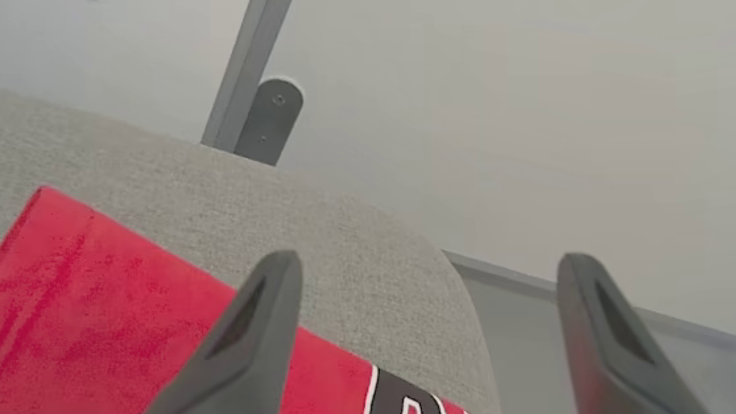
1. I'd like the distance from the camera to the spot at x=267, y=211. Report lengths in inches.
approx. 14.7 inches
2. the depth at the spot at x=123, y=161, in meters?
approx. 0.350 meters
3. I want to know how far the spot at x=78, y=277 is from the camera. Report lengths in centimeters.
approx. 23.9 centimeters
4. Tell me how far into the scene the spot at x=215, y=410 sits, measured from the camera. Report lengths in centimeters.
approx. 8.1 centimeters
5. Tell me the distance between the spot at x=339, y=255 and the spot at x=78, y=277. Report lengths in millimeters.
approx. 163 millimeters
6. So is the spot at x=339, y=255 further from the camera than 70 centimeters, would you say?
no
